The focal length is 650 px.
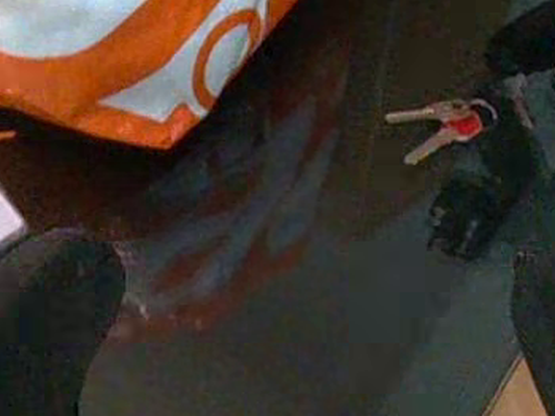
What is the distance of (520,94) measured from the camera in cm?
37.3

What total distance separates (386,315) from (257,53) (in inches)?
7.14

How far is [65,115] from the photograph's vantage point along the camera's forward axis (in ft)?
1.008

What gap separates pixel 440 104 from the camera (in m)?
0.365

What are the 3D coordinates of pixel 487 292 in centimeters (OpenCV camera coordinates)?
(10.0, 4.1, 31.2)

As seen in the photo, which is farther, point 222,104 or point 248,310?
point 222,104

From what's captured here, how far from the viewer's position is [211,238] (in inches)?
12.99

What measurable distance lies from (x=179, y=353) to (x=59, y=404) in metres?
0.224

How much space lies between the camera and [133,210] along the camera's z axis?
1.113 ft

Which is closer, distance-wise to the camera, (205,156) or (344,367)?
(344,367)

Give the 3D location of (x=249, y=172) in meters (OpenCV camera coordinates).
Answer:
(-0.015, -0.019, 0.351)

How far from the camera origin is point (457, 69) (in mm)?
386

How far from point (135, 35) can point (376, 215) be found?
148 mm

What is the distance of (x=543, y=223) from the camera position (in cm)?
33.3

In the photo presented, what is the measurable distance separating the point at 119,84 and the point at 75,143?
0.072 metres

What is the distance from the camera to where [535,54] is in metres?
0.364

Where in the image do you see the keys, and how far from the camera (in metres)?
(447, 121), 0.357 metres

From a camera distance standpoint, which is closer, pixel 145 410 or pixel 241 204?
pixel 145 410
